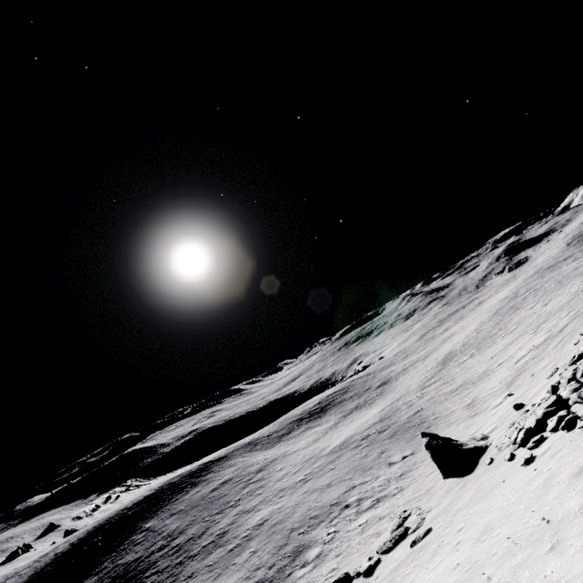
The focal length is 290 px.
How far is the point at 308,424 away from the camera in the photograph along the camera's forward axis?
5912 centimetres

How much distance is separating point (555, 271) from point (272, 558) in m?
63.8

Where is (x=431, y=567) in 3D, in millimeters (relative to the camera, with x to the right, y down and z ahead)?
(4310, 8493, 8984)

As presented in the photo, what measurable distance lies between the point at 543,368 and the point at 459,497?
45.6 feet

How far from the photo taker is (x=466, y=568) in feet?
24.0

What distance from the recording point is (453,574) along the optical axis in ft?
25.0

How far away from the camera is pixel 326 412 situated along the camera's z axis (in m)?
61.1

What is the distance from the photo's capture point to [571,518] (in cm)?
578

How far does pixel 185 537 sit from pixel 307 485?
17450 millimetres

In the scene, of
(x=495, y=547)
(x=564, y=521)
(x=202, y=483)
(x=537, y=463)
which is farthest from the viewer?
(x=202, y=483)

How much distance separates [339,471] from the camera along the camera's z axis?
26375 mm

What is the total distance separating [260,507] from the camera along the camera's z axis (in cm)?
2950

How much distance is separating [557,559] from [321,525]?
19192 millimetres

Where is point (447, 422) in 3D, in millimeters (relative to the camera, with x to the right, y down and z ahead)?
(12703, 10629, 23703)

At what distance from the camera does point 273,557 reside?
20.2 metres

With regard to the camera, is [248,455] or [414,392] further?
[248,455]

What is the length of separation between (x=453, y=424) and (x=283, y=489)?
1854cm

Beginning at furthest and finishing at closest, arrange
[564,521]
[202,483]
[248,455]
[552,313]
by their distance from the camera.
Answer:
[248,455] → [202,483] → [552,313] → [564,521]

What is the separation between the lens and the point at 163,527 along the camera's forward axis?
38969 mm

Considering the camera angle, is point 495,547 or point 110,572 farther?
point 110,572

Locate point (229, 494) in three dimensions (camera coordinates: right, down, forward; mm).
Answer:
(-8255, 26813, 38562)

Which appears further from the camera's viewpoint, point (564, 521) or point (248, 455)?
point (248, 455)

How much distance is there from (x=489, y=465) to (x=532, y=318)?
30104 millimetres
